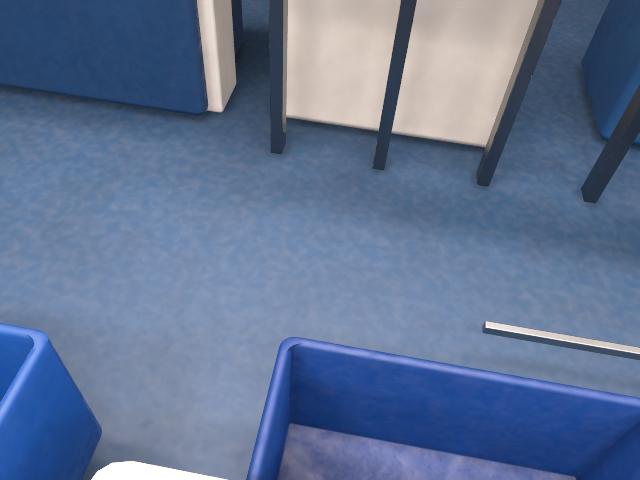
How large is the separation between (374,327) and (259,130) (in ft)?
4.284

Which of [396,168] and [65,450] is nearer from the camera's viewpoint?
[65,450]

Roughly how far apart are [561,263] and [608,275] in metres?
0.200

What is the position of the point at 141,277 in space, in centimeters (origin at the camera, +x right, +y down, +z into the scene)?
(-72.5, 15.2, 225.6)

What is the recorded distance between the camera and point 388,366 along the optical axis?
1.388 meters

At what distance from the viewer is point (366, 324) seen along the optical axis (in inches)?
85.47

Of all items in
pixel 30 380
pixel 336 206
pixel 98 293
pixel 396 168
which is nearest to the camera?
pixel 30 380

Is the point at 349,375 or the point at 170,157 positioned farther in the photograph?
the point at 170,157

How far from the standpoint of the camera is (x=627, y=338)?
2199mm

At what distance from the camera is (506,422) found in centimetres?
150.2

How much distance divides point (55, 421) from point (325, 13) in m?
1.973

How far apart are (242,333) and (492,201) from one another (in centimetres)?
136.8

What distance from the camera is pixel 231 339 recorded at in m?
2.092

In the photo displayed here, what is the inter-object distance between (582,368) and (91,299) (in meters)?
1.904

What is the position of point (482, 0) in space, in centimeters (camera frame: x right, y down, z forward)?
(68.7, -101.3, 234.9)

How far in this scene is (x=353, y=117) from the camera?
114.08 inches

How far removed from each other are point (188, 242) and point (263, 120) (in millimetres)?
919

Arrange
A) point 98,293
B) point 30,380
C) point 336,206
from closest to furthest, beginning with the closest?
point 30,380
point 98,293
point 336,206

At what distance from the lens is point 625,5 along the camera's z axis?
2952mm

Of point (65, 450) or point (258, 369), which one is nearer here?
point (65, 450)

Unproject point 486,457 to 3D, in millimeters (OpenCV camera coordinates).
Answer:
(507, 662, 1690)

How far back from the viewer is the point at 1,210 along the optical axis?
8.040ft

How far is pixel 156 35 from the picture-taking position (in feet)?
8.594
